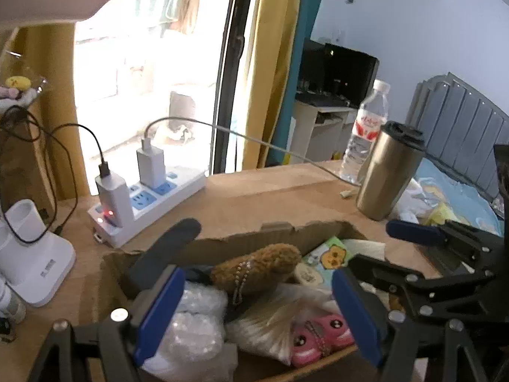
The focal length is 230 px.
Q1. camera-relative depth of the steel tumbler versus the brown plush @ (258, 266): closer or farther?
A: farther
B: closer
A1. A

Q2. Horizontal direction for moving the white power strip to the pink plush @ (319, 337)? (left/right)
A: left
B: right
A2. B

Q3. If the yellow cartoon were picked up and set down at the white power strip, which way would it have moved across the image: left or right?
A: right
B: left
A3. B

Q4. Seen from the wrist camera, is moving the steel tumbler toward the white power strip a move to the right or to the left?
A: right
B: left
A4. B

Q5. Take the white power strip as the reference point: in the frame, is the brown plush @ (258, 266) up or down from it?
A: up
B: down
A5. B

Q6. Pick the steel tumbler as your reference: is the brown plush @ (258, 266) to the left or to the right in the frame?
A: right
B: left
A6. B

